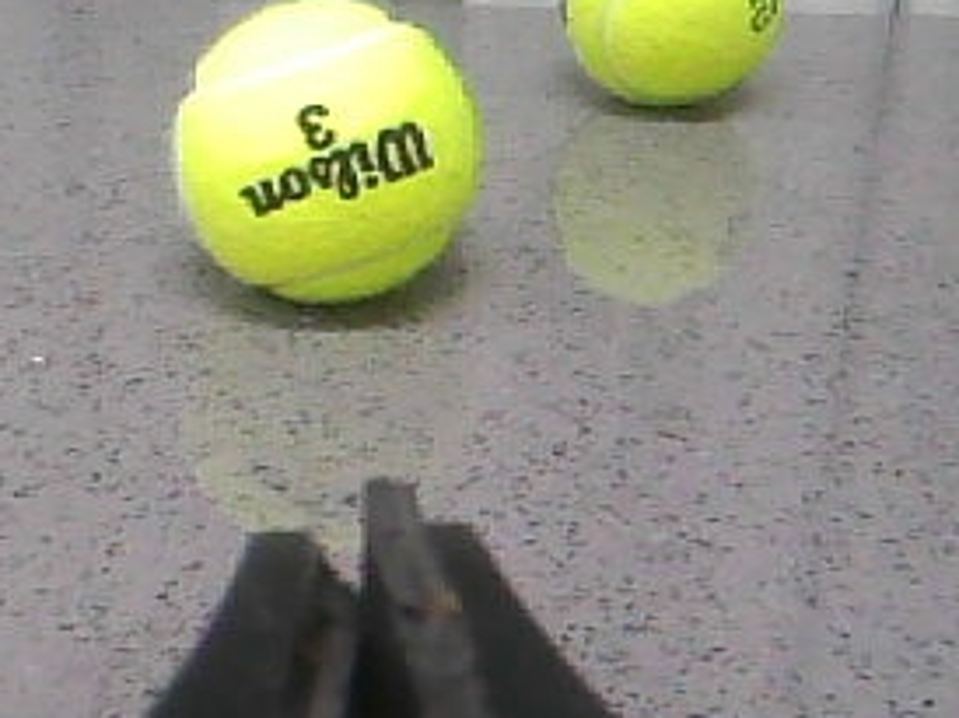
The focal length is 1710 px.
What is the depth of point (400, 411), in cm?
35.6
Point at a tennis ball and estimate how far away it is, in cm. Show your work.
Position in the image: (330, 127)
Edge pixels: (176, 148), (481, 148)
Size in pixels = 481 - 176 = 305 px
Physical size ≈ 6.9 cm
Distance from the camera = focal length × physical size / size in pixels = 1710 × 6.9 / 305 = 38.7 cm
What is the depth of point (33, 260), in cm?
43.2
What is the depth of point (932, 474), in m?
0.332
